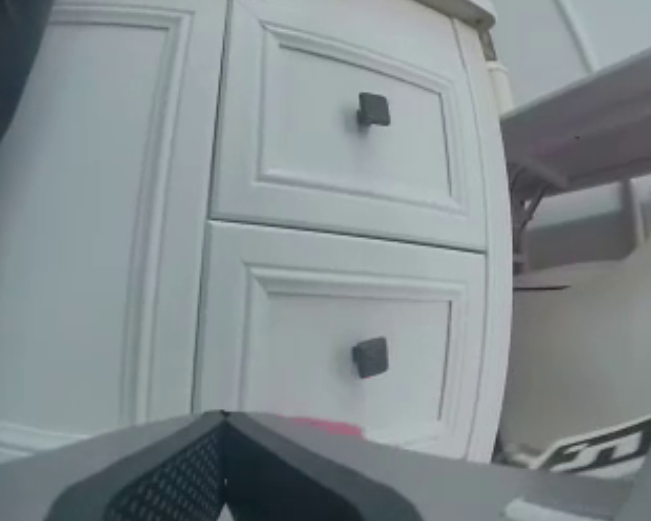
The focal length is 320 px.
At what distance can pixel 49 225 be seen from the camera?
16.6 centimetres

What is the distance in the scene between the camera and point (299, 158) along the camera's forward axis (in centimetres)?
25.5

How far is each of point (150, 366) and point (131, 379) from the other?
0.018 meters

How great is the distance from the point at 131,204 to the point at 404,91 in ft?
0.952

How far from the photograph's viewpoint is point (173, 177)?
0.676 ft

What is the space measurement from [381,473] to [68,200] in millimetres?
240

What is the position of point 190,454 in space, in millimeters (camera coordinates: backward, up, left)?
(-76, -57, 35)

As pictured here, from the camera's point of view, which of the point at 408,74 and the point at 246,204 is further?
the point at 408,74

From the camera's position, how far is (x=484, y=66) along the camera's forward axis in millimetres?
392

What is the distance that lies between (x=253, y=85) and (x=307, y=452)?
262 millimetres

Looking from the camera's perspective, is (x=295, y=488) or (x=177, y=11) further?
(x=177, y=11)

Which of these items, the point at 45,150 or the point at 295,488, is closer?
the point at 295,488

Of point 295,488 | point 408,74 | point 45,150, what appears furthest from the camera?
point 408,74

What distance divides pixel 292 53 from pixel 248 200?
0.153 metres

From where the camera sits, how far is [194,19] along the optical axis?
0.731 ft

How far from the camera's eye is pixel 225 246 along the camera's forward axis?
0.219m

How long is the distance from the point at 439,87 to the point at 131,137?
0.328m

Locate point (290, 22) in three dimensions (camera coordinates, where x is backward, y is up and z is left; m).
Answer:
(-0.265, 0.229, 0.020)

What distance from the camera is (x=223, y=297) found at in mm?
216

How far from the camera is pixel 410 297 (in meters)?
0.296

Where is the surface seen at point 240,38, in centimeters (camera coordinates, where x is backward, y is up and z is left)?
(-24.0, 19.7, 6.4)

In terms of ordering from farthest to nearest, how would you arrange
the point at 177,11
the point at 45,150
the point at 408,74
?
the point at 408,74, the point at 177,11, the point at 45,150

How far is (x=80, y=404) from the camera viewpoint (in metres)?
0.167
